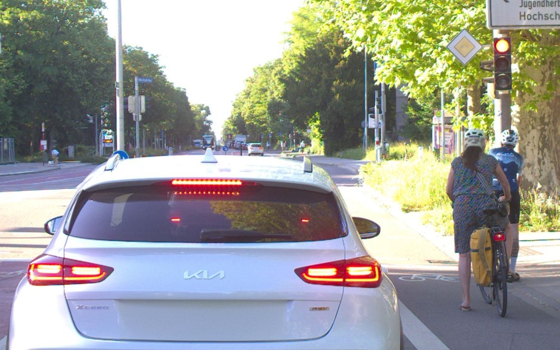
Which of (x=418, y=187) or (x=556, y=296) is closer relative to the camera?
(x=556, y=296)

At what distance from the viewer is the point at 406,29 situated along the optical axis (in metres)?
24.1

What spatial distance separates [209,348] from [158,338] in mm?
219

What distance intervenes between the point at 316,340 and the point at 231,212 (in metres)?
0.71

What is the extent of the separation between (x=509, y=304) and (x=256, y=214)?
7588 millimetres

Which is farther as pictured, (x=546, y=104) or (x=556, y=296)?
(x=546, y=104)

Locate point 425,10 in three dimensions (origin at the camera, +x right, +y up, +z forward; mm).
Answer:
(2412, 2714, 24109)

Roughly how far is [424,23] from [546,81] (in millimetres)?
3011

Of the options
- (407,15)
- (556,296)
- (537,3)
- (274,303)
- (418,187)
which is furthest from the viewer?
(418,187)

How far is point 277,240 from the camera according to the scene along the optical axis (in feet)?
20.3

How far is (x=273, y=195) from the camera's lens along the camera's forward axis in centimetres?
663

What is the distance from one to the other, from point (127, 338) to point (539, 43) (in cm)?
1905

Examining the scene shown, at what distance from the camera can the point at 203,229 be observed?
6.23 metres

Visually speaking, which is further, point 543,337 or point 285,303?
point 543,337

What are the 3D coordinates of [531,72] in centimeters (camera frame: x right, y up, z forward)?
(448, 181, 2587)

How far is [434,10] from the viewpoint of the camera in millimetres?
24154

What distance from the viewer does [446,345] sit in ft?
37.5

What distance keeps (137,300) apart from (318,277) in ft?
2.53

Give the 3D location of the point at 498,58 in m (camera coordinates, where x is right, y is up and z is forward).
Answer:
(3.80, 2.01, 25.22)

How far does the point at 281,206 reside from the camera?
654 centimetres

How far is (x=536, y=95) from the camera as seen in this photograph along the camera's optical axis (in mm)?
25755

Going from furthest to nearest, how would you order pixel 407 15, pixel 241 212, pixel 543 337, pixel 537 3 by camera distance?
pixel 407 15, pixel 537 3, pixel 543 337, pixel 241 212

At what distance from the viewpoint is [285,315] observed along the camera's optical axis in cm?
616
